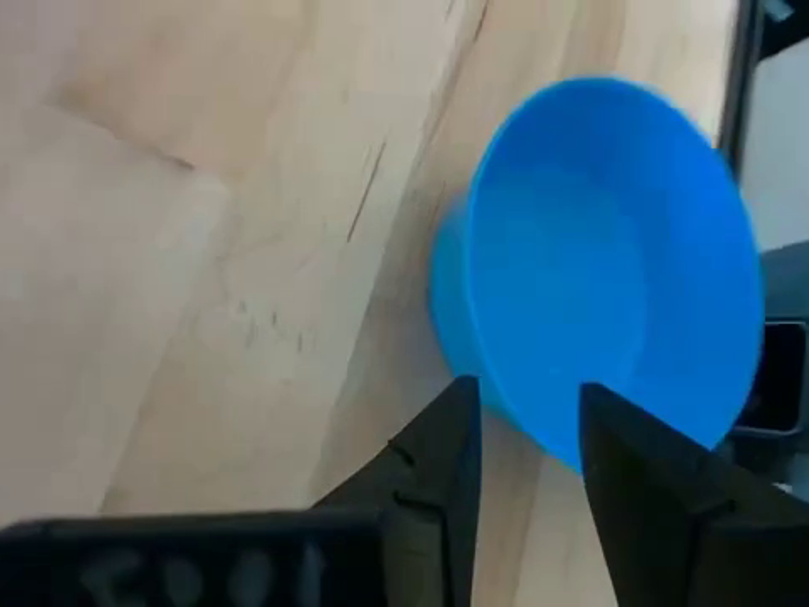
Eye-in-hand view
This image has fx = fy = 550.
Operator: Relative to the hand, does the blue bowl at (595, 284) fall on the left or right?
Robot: right
Operator: Where along the depth axis is the blue bowl, counting from the camera, in millimeters? Just the number.
Robot: 208
